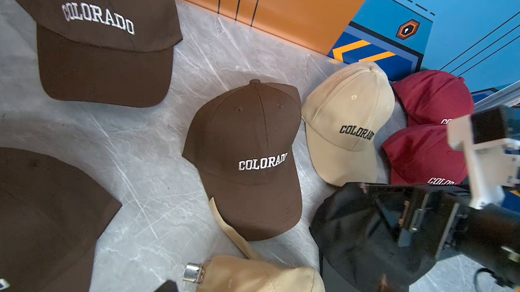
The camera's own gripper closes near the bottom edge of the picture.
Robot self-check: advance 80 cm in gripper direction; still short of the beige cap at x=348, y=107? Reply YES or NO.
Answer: NO
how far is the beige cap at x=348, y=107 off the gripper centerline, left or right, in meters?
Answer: 0.126 right
